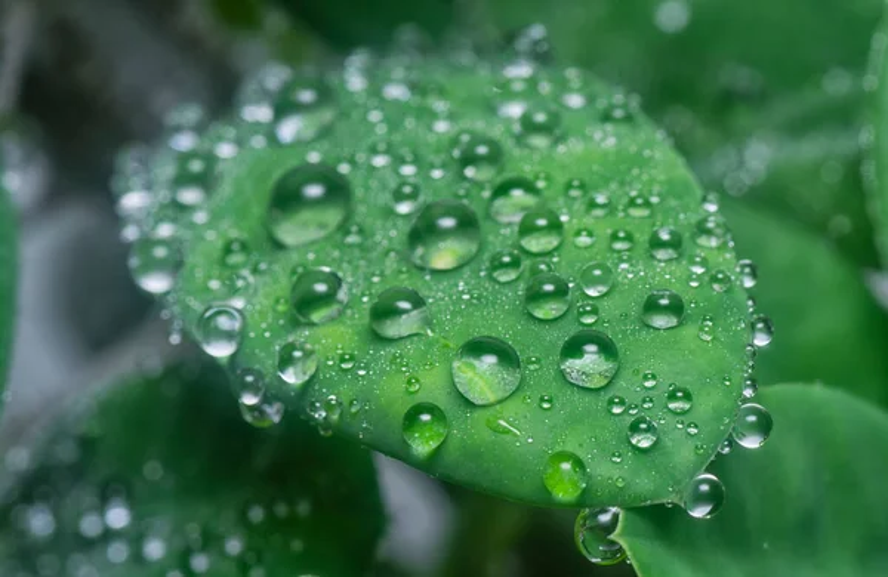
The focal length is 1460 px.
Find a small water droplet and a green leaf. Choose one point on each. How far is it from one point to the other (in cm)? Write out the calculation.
Small water droplet: pixel (486, 370), depth ~ 4.6 cm
Green leaf: pixel (462, 272), depth ~ 5.0 cm
Difference across the image ~ 0.3 cm
Depth difference = 5.0 - 4.6 = 0.4 cm
Distance = sqrt(difference across the image**2 + depth difference**2) = sqrt(0.3**2 + 0.4**2) = 0.5 cm
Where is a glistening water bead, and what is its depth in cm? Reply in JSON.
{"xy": [308, 204], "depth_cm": 5.3}
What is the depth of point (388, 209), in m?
0.053
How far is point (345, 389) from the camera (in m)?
0.046
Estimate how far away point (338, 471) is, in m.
0.058
